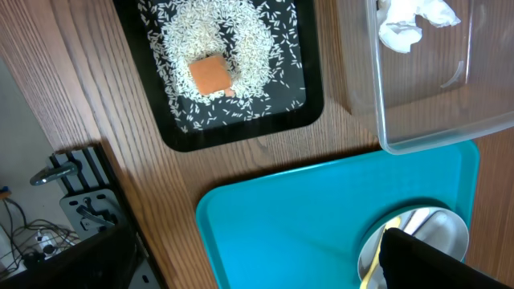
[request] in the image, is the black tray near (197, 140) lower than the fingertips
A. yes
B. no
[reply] B. no
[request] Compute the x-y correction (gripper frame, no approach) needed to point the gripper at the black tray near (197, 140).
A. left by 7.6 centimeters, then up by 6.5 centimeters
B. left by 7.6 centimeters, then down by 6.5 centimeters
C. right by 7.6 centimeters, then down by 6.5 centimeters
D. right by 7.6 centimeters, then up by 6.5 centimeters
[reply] B. left by 7.6 centimeters, then down by 6.5 centimeters
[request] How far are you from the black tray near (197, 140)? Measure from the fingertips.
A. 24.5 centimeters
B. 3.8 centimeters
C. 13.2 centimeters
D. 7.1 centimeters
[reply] A. 24.5 centimeters
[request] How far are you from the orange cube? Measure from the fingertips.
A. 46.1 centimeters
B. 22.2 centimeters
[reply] B. 22.2 centimeters
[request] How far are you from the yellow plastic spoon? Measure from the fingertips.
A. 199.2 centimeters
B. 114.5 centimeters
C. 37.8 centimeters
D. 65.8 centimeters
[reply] C. 37.8 centimeters
